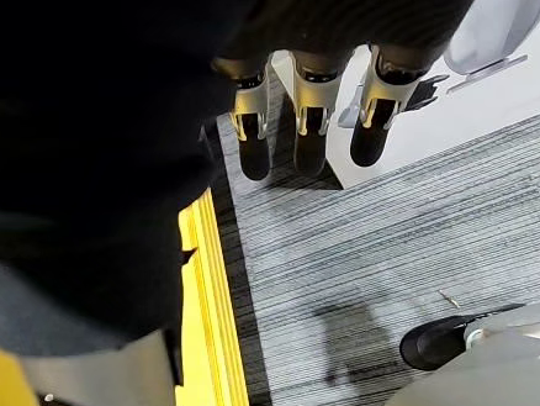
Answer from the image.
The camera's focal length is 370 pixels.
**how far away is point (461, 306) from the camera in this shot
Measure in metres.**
0.519

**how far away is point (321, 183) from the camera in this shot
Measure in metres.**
0.664

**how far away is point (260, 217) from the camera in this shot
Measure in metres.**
0.695

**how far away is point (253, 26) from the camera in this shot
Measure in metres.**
0.069

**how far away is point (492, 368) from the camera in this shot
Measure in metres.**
0.201

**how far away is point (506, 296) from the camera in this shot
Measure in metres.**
0.497

